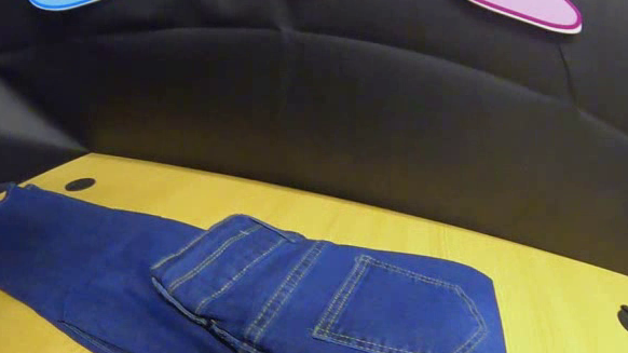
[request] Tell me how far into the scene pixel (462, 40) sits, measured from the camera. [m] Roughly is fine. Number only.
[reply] 0.33
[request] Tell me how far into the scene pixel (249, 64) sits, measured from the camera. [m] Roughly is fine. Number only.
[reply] 0.41
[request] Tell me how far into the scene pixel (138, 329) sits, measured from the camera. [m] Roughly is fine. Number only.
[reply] 0.21
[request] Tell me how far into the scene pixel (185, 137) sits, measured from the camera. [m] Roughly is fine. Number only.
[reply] 0.51
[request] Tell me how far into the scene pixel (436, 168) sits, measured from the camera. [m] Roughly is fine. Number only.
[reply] 0.43
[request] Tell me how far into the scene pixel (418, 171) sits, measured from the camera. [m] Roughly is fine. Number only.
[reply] 0.44
